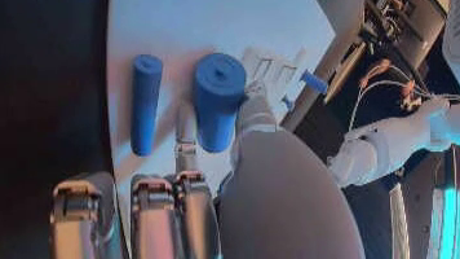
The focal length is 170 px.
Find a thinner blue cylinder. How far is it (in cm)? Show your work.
Pixel: (145, 104)
Opposite edges: (143, 156), (147, 55)
Apparent size = √((147 - 143)² + (156 - 55)²) = 101 px
Physical size ≈ 4.8 cm
Depth = focal length × physical size / apparent size = 170 × 4.8 / 101 = 8.1 cm
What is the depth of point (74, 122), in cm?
7.4
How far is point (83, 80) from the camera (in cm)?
6.6
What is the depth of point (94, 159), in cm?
9.9
